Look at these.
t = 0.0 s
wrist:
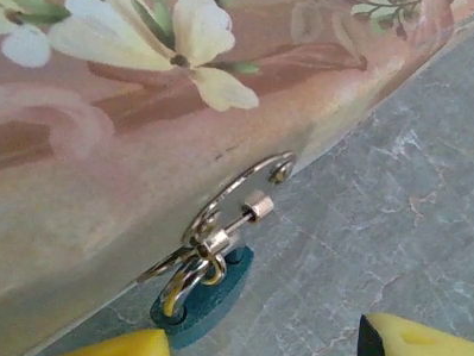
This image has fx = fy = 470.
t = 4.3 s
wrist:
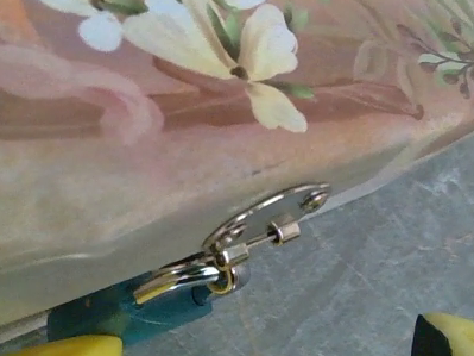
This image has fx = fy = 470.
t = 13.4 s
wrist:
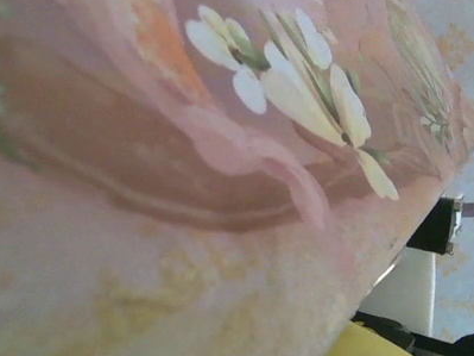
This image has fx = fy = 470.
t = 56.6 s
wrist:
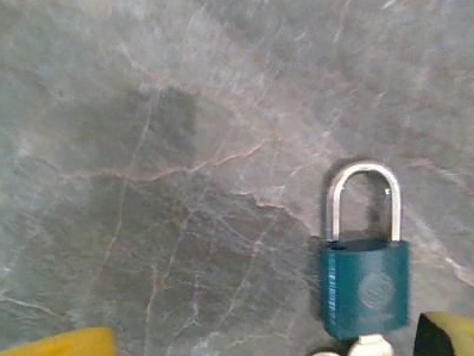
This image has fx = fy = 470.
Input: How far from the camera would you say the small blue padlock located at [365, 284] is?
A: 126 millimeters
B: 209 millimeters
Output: A: 126 millimeters
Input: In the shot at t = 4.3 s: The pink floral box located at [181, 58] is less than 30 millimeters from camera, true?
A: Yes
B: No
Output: B: No
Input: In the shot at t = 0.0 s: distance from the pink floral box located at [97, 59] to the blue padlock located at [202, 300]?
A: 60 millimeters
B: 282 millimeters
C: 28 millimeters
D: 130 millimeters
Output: A: 60 millimeters
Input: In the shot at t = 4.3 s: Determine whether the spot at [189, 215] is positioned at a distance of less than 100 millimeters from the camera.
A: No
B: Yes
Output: B: Yes
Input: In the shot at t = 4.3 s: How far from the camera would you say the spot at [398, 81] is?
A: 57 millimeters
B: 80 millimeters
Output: B: 80 millimeters
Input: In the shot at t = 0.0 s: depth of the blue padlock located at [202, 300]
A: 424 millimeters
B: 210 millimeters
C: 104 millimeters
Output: C: 104 millimeters
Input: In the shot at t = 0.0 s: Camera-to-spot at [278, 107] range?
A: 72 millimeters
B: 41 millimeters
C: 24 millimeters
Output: A: 72 millimeters
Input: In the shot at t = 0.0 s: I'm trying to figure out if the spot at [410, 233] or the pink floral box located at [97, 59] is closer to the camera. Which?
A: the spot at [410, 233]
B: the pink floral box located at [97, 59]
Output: B: the pink floral box located at [97, 59]
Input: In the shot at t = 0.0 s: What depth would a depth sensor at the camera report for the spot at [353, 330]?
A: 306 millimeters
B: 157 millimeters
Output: B: 157 millimeters
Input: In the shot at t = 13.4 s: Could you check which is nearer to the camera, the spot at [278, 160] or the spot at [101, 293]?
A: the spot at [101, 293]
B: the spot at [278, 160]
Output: A: the spot at [101, 293]
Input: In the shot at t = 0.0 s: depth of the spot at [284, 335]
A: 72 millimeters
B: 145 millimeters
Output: B: 145 millimeters
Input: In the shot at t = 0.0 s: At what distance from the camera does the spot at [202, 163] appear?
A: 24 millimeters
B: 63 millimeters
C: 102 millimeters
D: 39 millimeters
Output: B: 63 millimeters
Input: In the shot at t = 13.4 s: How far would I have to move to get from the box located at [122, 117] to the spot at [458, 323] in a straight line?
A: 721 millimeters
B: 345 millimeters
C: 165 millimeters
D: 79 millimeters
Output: A: 721 millimeters
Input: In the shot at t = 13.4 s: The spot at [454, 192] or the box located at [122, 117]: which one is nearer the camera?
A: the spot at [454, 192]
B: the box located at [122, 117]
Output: B: the box located at [122, 117]
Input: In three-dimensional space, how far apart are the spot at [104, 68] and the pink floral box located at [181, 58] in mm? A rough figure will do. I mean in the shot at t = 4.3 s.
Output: 11 millimeters
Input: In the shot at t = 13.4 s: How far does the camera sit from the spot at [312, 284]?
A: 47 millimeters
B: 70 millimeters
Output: B: 70 millimeters
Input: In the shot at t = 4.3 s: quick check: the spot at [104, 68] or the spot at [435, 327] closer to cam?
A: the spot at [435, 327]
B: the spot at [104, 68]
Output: B: the spot at [104, 68]
